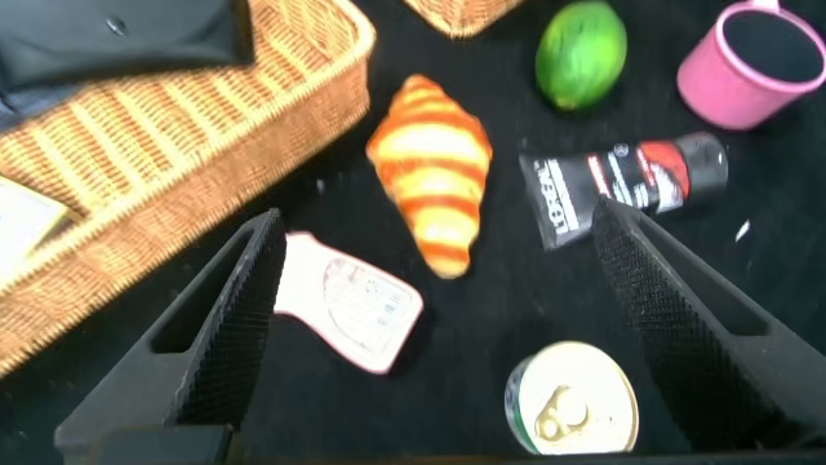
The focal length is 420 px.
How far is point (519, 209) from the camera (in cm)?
30.6
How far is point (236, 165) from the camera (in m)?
0.25
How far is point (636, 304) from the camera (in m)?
0.10
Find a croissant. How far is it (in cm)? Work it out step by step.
Pixel: (429, 146)
Edge pixels: (393, 200), (489, 144)
Size in the image = √((489 - 393)² + (200 - 144)²) = 111 px
Actual size ≈ 7.7 cm
Depth = focal length · actual size / size in the image = 420 · 7.7 / 111 = 29.1 cm
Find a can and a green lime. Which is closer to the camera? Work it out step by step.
Can: at (572, 411), depth ≈ 22.5 cm
Green lime: at (584, 45), depth ≈ 29.9 cm
Compare the depths: 22.5 < 29.9
Closer to the camera: can
